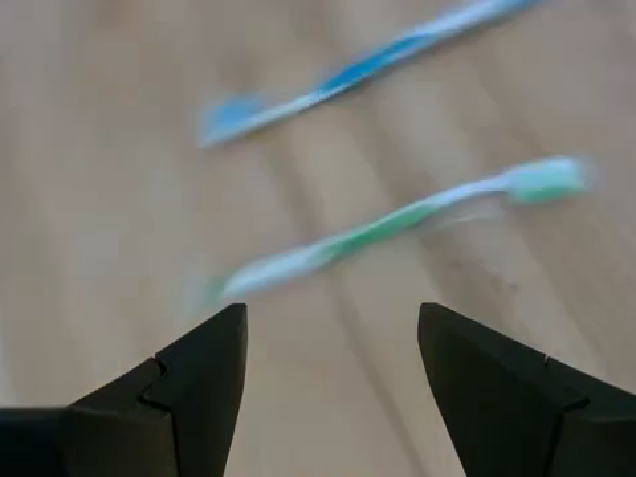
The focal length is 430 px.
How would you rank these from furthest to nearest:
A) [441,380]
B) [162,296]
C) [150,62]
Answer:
[150,62] > [162,296] > [441,380]

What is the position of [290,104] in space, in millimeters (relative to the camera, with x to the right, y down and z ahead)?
(-15, -72, 231)

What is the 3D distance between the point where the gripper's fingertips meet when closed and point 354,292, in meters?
0.10

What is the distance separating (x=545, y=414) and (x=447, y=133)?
0.578 feet

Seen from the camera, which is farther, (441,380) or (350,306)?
(350,306)

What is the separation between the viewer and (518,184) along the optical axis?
208mm

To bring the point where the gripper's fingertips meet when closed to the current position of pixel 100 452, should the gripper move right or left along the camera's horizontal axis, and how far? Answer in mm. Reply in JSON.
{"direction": "left", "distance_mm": 24}

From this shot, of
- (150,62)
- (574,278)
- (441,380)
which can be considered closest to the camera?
(441,380)

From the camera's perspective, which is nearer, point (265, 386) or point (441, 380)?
point (441, 380)

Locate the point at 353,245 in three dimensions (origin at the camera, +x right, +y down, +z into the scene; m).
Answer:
(0.017, 0.004, 0.212)

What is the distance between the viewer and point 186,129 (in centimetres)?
23.7

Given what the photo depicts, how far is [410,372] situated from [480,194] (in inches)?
3.58

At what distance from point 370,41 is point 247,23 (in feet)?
0.24

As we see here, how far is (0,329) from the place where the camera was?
0.23m

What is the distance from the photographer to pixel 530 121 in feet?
0.70

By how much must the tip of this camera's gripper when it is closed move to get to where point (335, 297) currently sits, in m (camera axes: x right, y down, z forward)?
(0.005, 0.008, 0.100)

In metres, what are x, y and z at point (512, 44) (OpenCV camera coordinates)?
(0.097, -0.098, 0.222)

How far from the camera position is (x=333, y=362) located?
20.4 cm

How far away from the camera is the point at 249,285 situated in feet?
0.70

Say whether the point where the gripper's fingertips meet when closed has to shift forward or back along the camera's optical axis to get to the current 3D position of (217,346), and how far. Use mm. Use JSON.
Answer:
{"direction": "back", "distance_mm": 31}

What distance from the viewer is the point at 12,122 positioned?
9.98 inches

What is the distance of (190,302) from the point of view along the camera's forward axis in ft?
0.71

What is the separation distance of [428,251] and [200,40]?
176mm

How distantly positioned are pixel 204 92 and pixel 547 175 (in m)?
0.18

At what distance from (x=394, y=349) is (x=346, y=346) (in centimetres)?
2.2

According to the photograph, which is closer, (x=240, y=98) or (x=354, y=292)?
(x=354, y=292)

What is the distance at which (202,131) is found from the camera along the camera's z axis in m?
0.23
